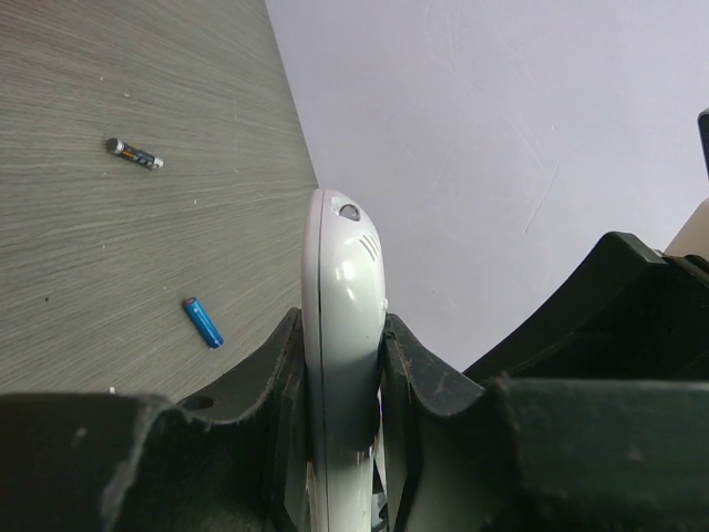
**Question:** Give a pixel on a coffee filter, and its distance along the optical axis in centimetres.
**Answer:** The camera can't see the coffee filter from here.

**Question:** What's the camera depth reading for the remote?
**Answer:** approximately 9.7 cm

